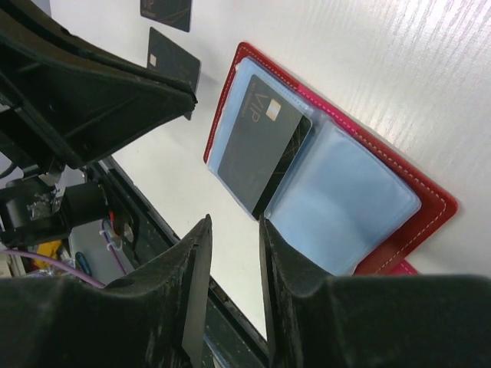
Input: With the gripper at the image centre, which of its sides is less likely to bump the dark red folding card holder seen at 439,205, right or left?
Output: left
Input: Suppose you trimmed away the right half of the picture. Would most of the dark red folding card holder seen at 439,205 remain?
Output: no
